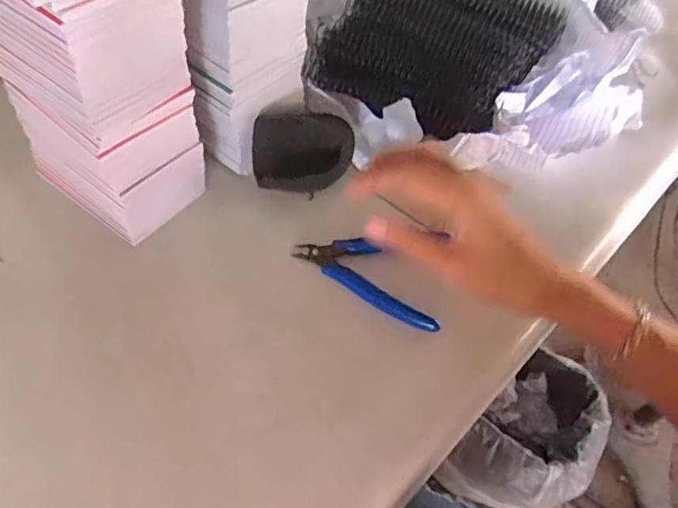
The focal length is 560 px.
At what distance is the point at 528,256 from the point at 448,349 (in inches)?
3.43

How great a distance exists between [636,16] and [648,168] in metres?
0.231

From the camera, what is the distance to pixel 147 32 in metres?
0.338

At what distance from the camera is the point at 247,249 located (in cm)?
44.8

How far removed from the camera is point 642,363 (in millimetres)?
360

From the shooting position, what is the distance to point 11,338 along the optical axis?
38.0cm

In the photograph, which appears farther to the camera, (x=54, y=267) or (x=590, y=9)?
(x=590, y=9)

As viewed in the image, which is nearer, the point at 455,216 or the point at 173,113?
the point at 455,216

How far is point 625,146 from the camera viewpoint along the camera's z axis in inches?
21.50

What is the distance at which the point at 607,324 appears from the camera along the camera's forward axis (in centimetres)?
35.5

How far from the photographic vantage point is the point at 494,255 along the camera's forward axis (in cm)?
35.9

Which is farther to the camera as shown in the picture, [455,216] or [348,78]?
[348,78]

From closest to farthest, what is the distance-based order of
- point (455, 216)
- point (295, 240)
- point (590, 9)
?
point (455, 216)
point (295, 240)
point (590, 9)

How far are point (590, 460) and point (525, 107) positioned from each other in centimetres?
57.4

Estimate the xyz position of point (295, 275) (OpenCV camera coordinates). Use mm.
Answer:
(-34, 16, 436)

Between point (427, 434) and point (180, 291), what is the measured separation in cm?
20.2

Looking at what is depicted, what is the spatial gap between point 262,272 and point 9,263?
0.197 meters

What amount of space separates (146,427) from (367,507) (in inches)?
5.65

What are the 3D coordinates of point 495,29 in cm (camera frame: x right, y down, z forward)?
(12.9, -18.6, 47.2)

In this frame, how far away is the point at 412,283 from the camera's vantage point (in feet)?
1.378

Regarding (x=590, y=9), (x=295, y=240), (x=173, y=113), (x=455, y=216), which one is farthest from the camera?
(x=590, y=9)

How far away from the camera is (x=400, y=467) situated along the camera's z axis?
360 mm

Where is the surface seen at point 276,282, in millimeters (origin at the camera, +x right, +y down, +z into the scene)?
(-48, 22, 433)
